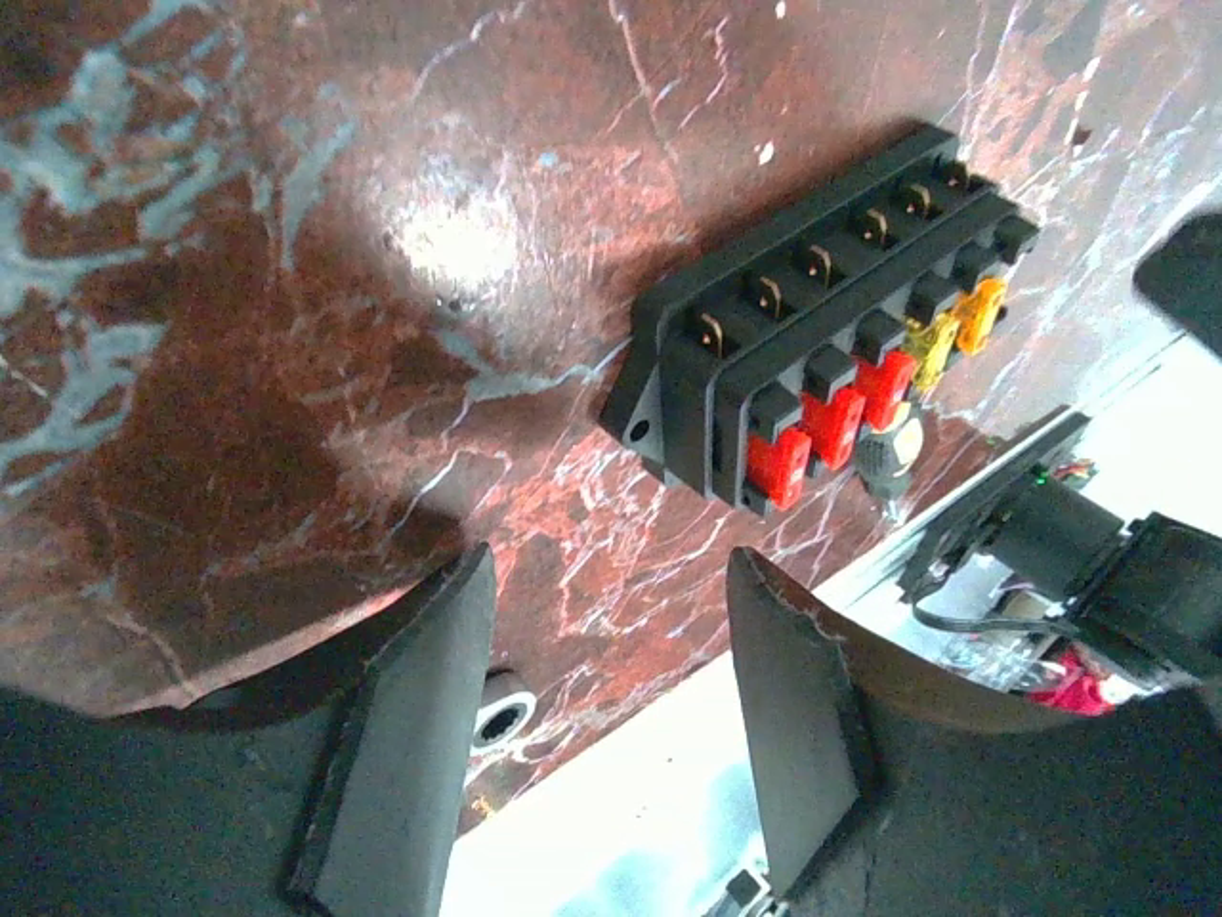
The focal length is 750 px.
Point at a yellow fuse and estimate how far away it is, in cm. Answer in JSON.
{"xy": [978, 310], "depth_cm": 16.2}
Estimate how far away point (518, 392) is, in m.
0.13
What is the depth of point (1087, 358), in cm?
42.9
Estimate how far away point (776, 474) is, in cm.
14.2
